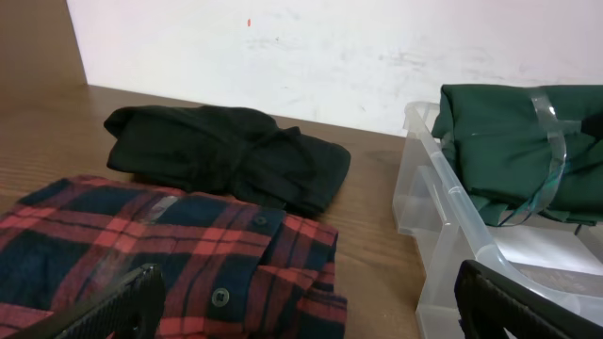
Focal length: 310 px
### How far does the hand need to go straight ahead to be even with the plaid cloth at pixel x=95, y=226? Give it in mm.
123 mm.

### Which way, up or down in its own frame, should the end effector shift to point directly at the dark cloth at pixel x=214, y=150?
Down.

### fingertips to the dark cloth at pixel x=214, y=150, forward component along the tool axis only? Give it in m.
0.254 m.

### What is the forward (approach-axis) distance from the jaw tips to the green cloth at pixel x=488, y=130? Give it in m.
0.197 m.

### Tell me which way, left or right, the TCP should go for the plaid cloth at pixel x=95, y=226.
Left.

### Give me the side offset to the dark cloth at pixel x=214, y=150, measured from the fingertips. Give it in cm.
10.2 cm to the left.

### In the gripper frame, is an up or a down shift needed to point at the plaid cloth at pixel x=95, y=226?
Down.

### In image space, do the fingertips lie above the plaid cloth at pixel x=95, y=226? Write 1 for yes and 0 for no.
0.

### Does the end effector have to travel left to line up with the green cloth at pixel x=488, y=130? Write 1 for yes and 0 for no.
0

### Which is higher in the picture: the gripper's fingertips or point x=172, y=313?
The gripper's fingertips.

